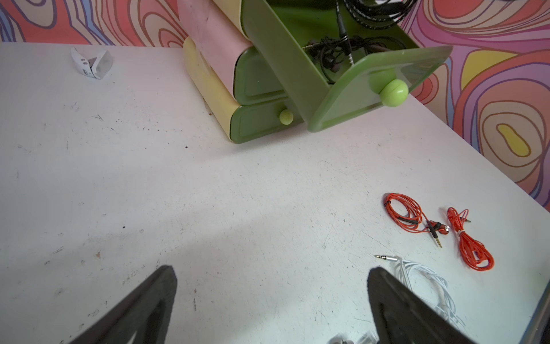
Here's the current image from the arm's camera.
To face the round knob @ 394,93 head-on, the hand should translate 11.0 centimetres right and 6.5 centimetres up.
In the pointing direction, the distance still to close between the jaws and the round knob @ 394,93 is 12.7 centimetres.
